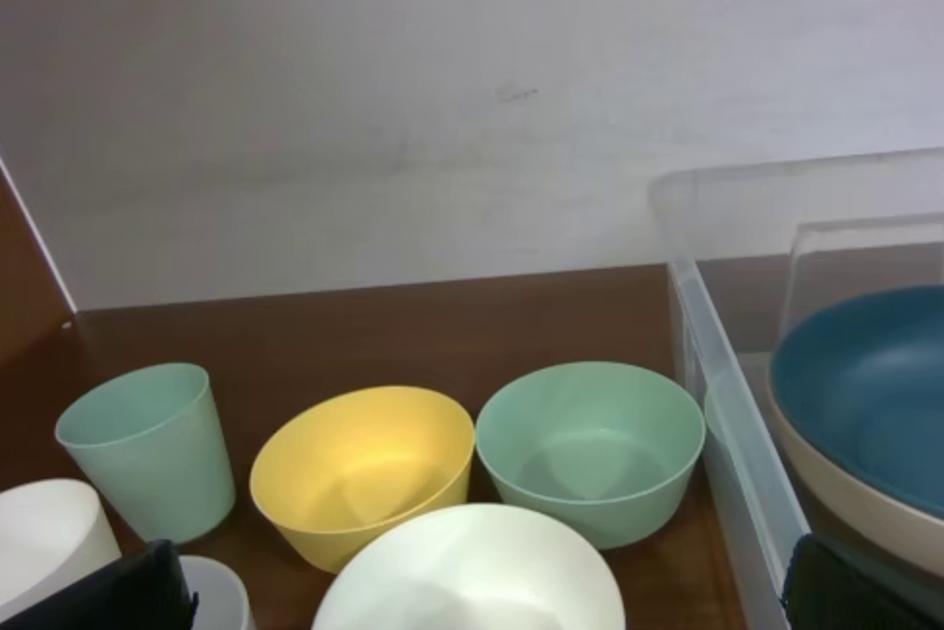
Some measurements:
If a robot that mixes up left and right were told to grab the one on the right in this view, which of the pale green cup at (155, 489) or the mint cup at (593, 426) would it grab?
the pale green cup
With the camera's leftward direction counted as positive, is the sideways correction the gripper needs to line up with the mint cup at (593, 426) positive or negative?
negative
